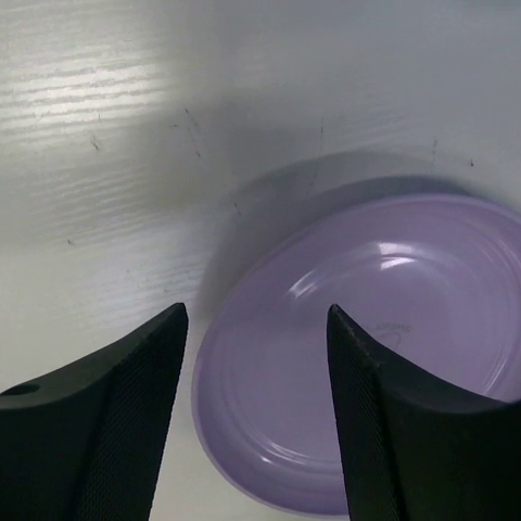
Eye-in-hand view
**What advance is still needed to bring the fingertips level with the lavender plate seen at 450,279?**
Something like 53 millimeters.

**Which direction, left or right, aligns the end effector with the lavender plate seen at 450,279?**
From what I can see, right.

